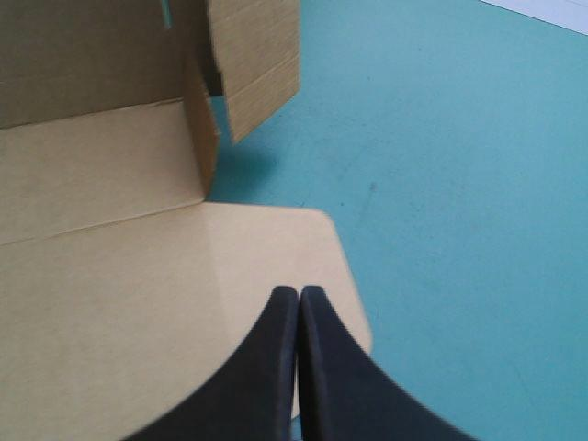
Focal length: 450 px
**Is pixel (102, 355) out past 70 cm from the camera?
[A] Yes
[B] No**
B

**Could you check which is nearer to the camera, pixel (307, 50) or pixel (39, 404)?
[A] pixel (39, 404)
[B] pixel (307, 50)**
A

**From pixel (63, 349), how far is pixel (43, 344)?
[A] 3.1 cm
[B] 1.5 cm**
B

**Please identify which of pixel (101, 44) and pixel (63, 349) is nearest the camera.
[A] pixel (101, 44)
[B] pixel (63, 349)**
B

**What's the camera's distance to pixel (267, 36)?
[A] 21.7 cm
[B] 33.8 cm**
B

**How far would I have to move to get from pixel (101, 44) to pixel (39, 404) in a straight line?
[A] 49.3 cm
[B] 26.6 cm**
B

